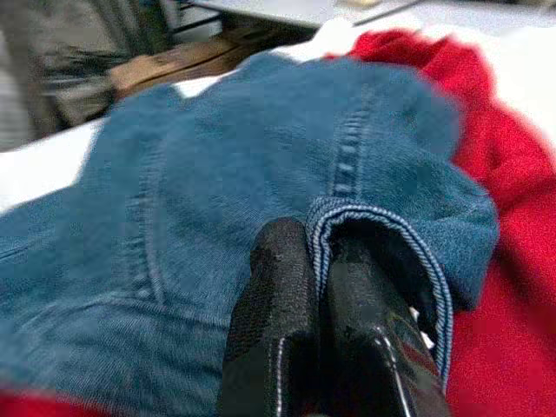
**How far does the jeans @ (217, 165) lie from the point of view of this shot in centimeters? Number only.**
13.5

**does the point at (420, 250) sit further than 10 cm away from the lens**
nope

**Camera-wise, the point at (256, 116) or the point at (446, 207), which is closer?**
point at (446, 207)

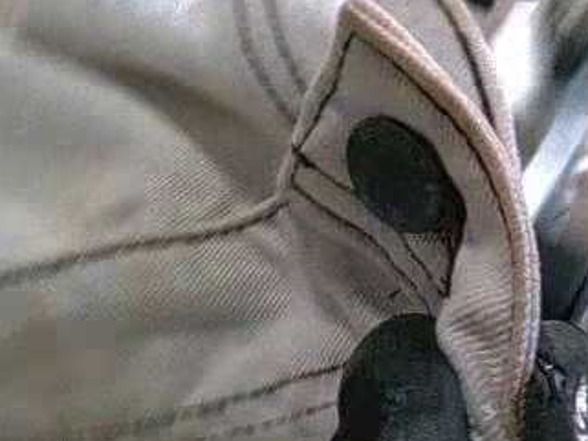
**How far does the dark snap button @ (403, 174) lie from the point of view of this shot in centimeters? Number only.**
8.4

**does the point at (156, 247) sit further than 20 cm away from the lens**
nope

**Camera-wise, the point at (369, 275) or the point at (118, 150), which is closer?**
point at (369, 275)

